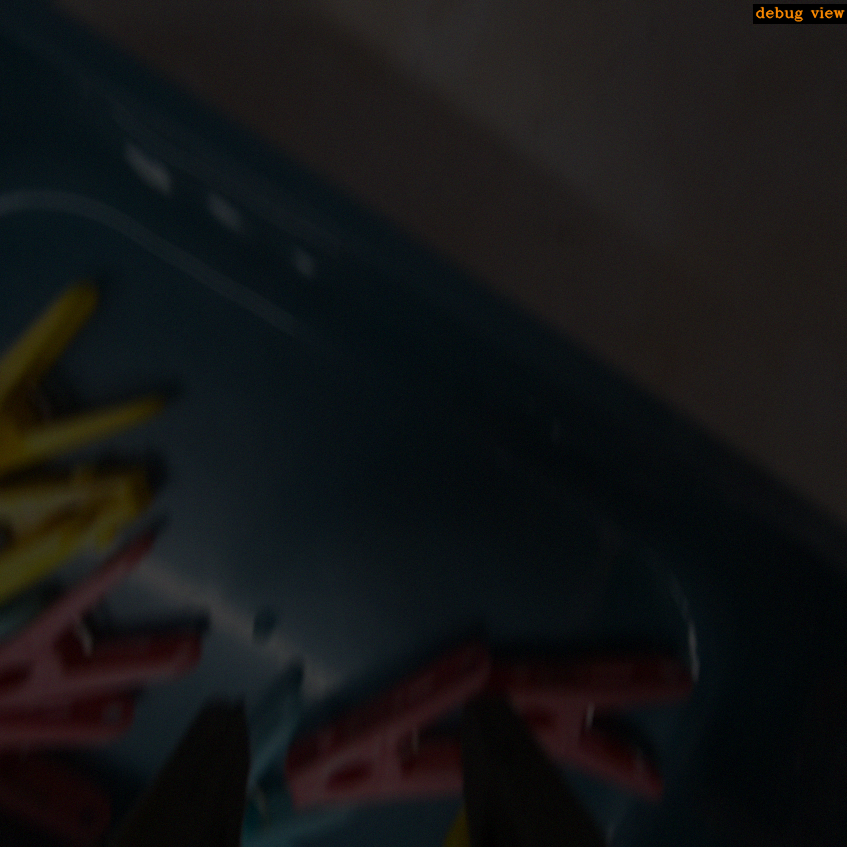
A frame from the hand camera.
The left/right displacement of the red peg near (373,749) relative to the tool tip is 0.6cm to the right.
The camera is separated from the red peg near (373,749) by 14.2cm.
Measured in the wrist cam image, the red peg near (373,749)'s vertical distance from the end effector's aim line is 4.3cm down.
